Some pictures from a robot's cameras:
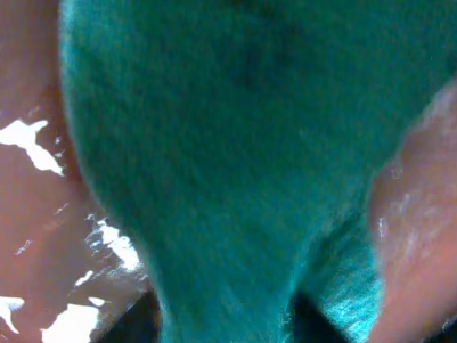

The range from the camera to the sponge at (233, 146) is eight centimetres.
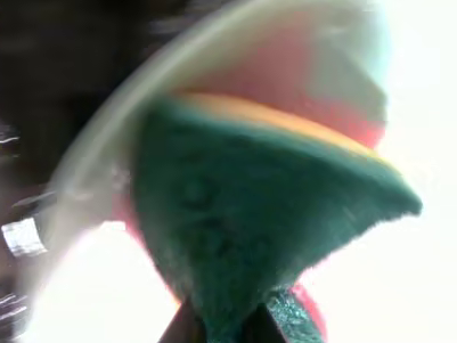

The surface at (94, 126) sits eight centimetres from the camera.
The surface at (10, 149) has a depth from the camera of eight centimetres.
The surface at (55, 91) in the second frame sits eight centimetres from the camera.
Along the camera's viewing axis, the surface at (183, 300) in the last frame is eight centimetres out.
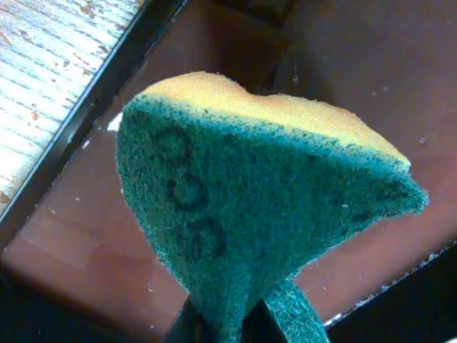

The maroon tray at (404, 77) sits fourteen centimetres from the camera.
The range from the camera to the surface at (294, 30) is thirteen centimetres.
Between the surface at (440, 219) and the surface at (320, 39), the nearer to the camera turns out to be the surface at (320, 39).
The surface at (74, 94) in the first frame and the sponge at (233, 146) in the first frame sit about three centimetres from each other.
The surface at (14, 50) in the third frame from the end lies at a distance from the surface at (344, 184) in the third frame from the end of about eight centimetres.
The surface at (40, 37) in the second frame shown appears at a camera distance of seven centimetres.
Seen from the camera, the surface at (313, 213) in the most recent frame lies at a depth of eight centimetres.
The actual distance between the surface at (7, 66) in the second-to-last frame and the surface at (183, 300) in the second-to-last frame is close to six centimetres.
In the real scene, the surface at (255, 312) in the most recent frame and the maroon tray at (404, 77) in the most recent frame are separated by eleven centimetres, point to point.
